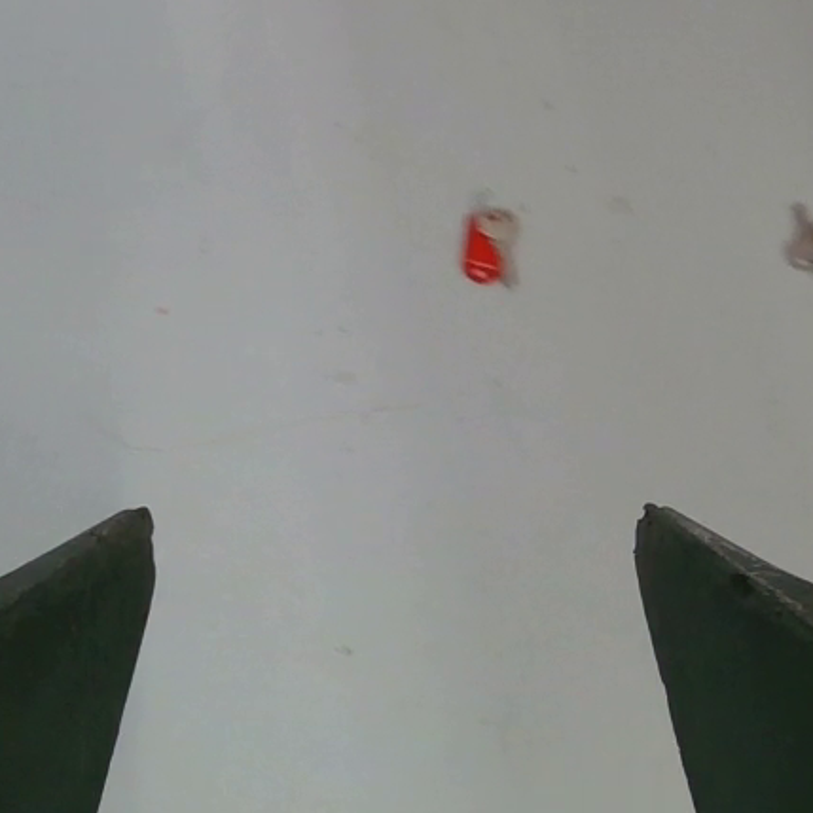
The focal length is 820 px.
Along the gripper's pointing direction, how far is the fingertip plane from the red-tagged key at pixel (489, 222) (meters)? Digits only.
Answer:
0.310
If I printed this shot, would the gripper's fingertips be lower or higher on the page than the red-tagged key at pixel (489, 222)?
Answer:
lower
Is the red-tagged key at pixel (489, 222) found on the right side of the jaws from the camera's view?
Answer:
yep
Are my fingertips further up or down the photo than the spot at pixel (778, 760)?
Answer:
up
